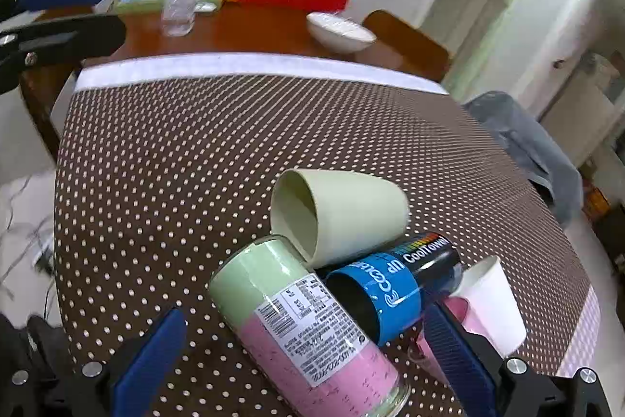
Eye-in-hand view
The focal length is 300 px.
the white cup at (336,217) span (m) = 0.116
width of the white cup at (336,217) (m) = 0.070
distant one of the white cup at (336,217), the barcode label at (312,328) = white cup
